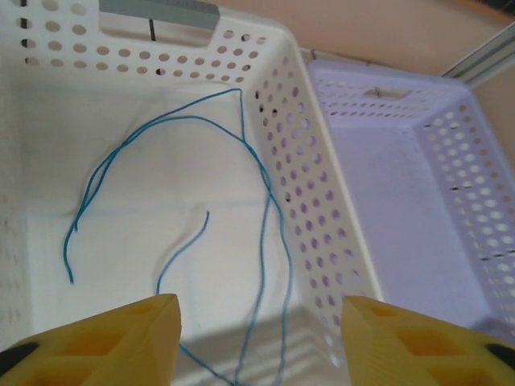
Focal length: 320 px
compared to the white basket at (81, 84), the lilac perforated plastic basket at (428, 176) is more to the right in this shot.
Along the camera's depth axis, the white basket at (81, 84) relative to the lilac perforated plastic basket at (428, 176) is closer.
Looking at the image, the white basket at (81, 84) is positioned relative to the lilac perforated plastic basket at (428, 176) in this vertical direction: up.
